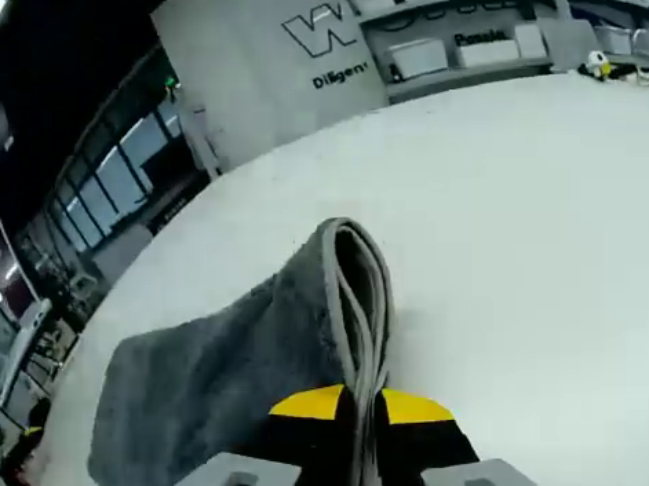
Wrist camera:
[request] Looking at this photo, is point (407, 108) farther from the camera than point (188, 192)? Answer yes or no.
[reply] no
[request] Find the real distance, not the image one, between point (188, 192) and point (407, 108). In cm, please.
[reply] 219.0
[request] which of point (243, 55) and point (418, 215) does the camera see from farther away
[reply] point (243, 55)
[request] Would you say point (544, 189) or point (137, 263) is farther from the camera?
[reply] point (137, 263)
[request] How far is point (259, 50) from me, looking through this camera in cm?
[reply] 216.5
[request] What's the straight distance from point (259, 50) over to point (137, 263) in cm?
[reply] 229.7
